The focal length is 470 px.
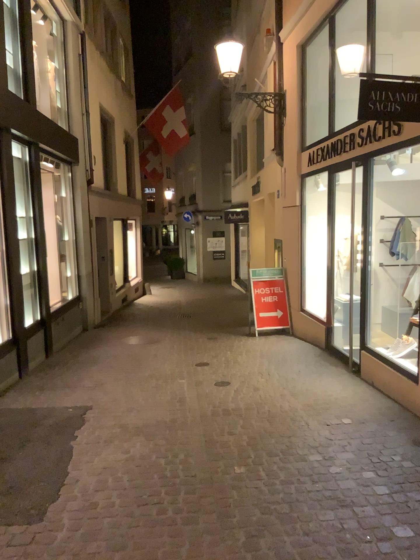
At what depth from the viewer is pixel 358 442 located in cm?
362

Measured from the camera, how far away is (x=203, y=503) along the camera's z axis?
112 inches

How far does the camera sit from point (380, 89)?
350 centimetres

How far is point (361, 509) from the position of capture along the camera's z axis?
2723mm

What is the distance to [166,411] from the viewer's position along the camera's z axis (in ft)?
14.6

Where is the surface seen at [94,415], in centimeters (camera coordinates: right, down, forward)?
(-107, 132, 434)

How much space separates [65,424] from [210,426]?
129 cm

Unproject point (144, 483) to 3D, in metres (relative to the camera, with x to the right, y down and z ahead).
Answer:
(-0.43, 1.39, 3.10)

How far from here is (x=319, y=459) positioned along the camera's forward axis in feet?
11.0

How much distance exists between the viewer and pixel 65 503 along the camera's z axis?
113 inches

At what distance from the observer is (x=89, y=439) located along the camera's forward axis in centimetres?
381

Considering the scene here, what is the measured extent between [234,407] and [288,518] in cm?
188

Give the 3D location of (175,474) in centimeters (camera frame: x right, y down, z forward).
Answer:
(-23, 138, 321)

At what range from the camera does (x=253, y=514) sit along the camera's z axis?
2729 mm
